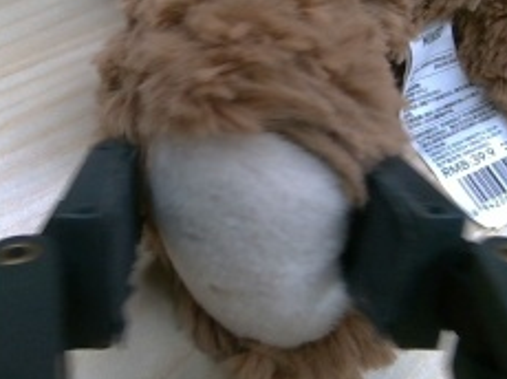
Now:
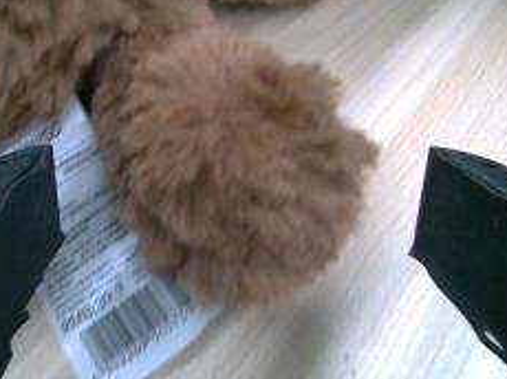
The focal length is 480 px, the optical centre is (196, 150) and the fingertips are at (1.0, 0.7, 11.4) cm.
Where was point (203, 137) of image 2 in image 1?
out of view
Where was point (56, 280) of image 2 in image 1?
[430, 141]
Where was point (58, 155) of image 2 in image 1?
[433, 53]
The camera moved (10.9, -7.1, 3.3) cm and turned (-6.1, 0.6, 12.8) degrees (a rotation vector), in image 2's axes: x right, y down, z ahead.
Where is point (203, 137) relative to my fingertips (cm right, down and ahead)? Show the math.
In image 1: out of view, so can't triangulate
Depth ≈ 10.1 cm
Right of the camera = (x − centre x) × depth ÷ focal length = (203 − 196) × 10.1 ÷ 480 = 0.1 cm
Down from the camera = (y − centre y) × depth ÷ focal length = (137 − 150) × 10.1 ÷ 480 = -0.3 cm
From the fingertips = (right, down, depth) − fingertips = (0.1, -0.3, 10.1) − (1.0, 0.7, 11.4) = (-0.9, -1.0, -1.3) cm
Between the fingers? maybe
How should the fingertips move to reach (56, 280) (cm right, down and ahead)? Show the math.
In image 1: (430, 141)
Lens distortion: small
With the camera's turn undone = (430, 141) rotated by (6.1, -0.6, -12.8) degrees = (413, 38)
Parallax in x = 413 − 56 = 357 px
Pixels from centre = 413 − 196 = 217 px
Depth = (focal length × move right − pixels from centre × move ahead) ÷ parallax = (480 × 10.9 − 217 × 3.3) ÷ 357 = (5232 − 716.1) ÷ 357 = 4515.9 ÷ 357 = 12.6 cm
Right of the camera = (x − centre x) × depth ÷ focal length = (56 − 196) × 12.6 ÷ 480 = -3.7 cm
Down from the camera = (y − centre y) × depth ÷ focal length = (280 − 150) × 12.6 ÷ 480 = 3.4 cm
From the fingertips = (right, down, depth) − fingertips = (-3.7, 3.4, 12.6) − (1.0, 0.7, 11.4) = (-4.7, 2.7, 1.2) cm
Between the fingers? no
